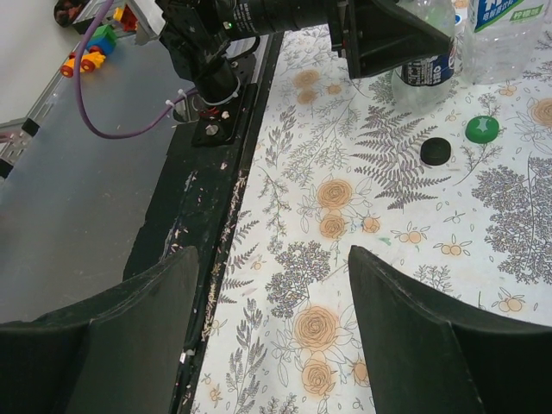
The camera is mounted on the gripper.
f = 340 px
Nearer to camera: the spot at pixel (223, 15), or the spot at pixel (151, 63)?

spot at pixel (223, 15)

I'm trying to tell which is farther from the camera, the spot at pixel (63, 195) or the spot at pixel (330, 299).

spot at pixel (63, 195)

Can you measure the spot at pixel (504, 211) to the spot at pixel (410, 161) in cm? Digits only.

10.3

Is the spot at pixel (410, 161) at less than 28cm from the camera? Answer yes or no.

No

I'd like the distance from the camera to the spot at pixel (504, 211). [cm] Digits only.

30.9

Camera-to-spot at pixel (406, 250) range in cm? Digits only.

32.0

